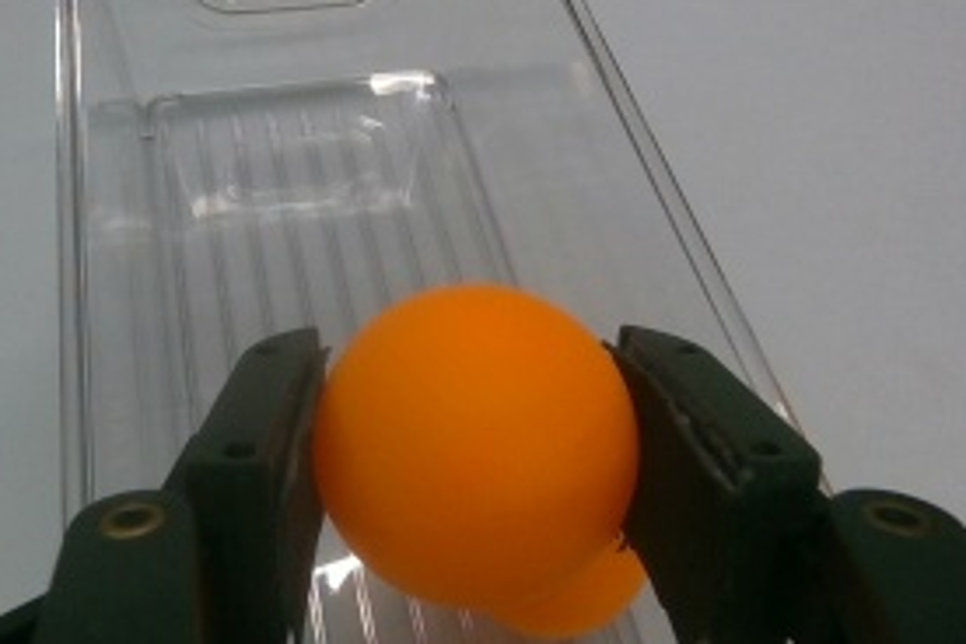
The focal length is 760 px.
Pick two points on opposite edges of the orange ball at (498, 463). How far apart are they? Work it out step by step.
Physical span ≈ 3.7 cm
Edges: (317, 472), (638, 457)
Span in pixels = sqrt((638 - 317)^2 + (472 - 457)^2) = 321 px
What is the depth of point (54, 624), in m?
0.058
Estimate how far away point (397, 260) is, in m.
0.207
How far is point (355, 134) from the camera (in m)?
0.226
